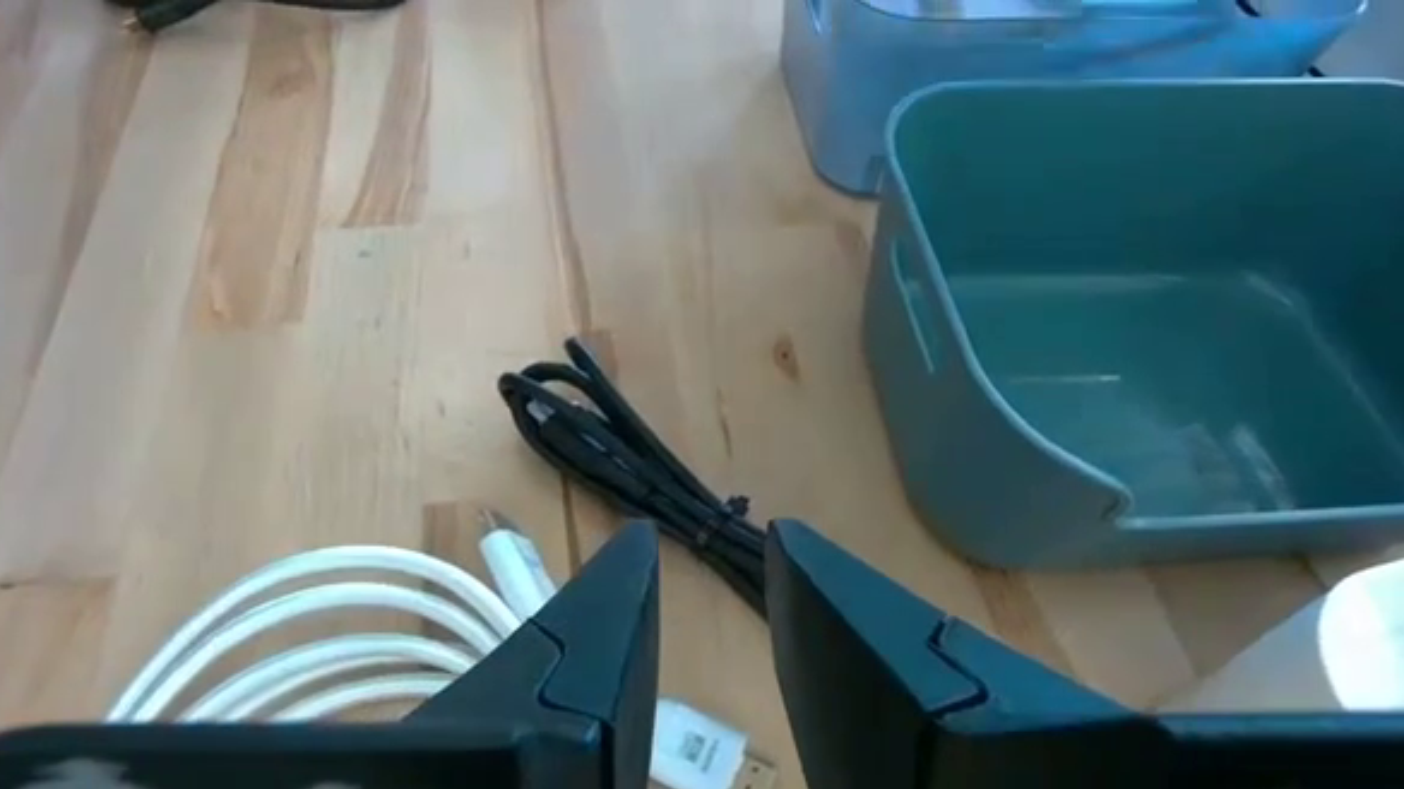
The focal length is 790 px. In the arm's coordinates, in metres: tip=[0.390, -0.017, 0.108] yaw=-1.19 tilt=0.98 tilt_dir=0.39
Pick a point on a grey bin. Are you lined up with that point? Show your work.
Grey bin: pixel (1147, 311)
Going straight down, the gripper lands at: (701, 753)
Gap right in the image ≈ 0.180 m
Gap up in the image ≈ 0.166 m
Image right, in the arm's axes = (cos(yaw), sin(yaw)) = (cos(-1.19), sin(-1.19)) = (0.372, -0.928)
Image up, in the arm's axes = (-sin(yaw), cos(yaw)) = (0.928, 0.372)
Move = gap right · image right + gap up · image up = 0.180 · (0.372, -0.928) + 0.166 · (0.928, 0.372) = (0.221, -0.105) m
New position = tip + move = (0.390, -0.017) + (0.221, -0.105) = (0.611, -0.122) m
Distance to move = √(0.221² + (-0.105)²) = 0.245 m
Lined up (within 0.02 m)? 0.245 ≥ 0.02, so no
